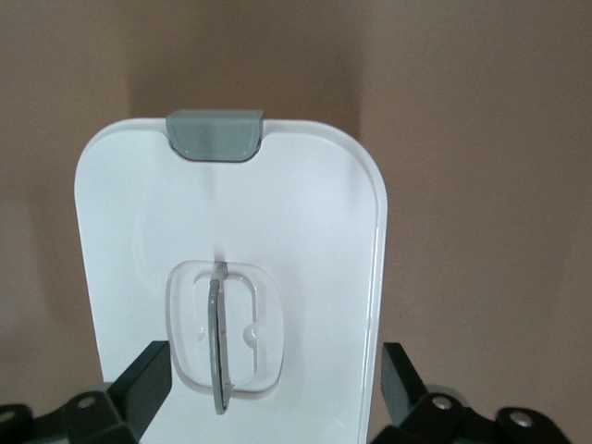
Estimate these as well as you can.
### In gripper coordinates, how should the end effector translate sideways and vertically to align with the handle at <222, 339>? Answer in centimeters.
Left: 5.1 cm / down: 3.8 cm.

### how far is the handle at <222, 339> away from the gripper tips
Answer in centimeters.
13.3 cm.

